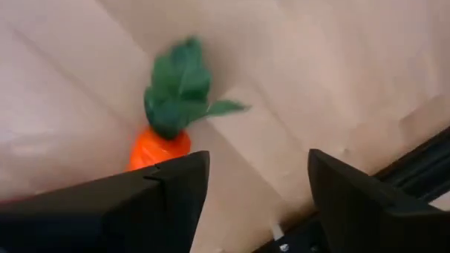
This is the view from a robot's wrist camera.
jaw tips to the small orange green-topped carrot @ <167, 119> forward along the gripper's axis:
5.9cm.
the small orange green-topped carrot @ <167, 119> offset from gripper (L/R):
Left 5.9cm.
